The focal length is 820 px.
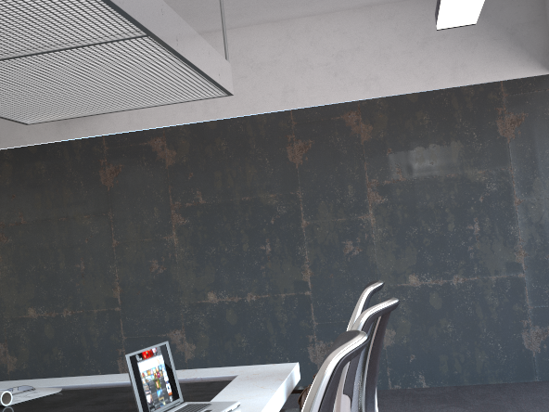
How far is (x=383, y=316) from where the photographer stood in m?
3.05

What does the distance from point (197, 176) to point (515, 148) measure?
9.09ft

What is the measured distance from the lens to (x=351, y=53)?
7.38m

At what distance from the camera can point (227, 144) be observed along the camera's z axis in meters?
7.53

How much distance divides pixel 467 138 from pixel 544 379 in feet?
6.90

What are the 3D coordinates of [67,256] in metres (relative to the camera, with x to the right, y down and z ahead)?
(-1.98, 0.48, 7.74)

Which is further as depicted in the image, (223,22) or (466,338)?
(466,338)

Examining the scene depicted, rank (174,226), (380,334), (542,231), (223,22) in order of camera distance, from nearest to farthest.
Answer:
(380,334), (223,22), (542,231), (174,226)

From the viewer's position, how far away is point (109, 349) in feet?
25.1

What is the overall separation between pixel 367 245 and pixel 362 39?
5.96 feet

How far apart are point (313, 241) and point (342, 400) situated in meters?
4.70

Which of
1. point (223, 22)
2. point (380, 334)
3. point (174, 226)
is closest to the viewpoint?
point (380, 334)

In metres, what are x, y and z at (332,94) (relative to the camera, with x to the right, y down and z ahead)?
(0.51, -0.99, 7.40)

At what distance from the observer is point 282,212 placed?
24.4 feet

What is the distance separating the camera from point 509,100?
7.18 meters

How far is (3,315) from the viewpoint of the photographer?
7.82 metres

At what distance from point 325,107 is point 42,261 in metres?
3.06

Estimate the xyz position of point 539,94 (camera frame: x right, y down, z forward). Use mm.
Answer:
(2209, -938, 7143)

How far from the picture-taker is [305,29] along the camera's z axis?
24.4 feet

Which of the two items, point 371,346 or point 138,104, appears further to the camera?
point 138,104

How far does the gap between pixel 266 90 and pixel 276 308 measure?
6.47ft

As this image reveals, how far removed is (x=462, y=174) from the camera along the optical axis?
7.22 m

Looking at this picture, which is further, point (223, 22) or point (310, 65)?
point (310, 65)
